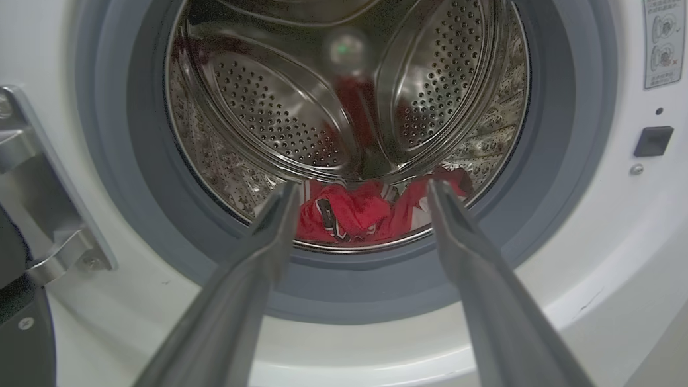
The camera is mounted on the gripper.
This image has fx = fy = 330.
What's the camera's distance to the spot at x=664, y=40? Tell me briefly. About 17 centimeters from the camera.
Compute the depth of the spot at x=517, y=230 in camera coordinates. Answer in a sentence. The depth is 25 centimeters.
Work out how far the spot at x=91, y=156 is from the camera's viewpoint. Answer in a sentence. I'd say 21 centimeters.
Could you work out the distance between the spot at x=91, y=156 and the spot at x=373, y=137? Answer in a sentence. That's roughly 46 centimeters.
